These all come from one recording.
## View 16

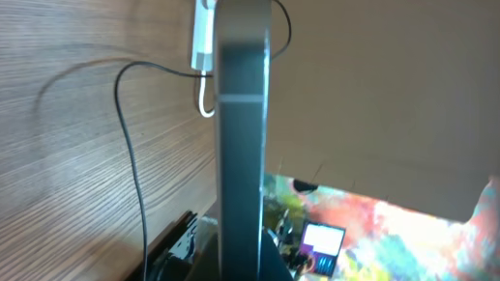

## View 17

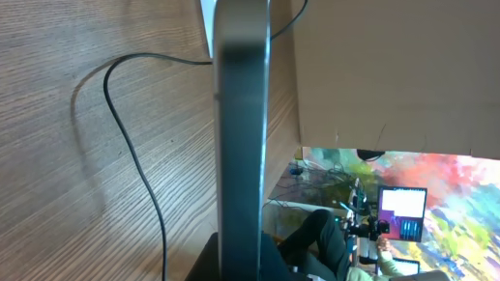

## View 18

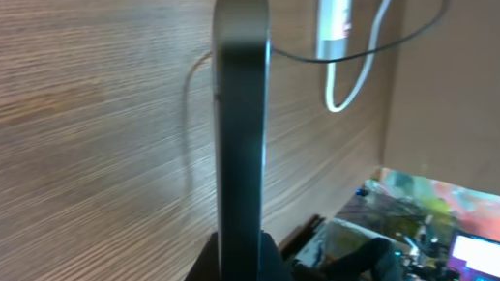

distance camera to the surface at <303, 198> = 0.57 m
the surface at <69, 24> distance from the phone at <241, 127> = 0.22 m
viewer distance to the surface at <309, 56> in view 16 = 0.87 m
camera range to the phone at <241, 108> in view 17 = 0.05 m
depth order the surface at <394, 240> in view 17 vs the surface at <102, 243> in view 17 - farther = the surface at <394, 240> in view 17
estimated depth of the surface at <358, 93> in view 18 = 0.65 m
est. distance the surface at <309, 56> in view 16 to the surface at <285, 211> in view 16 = 1.92 m
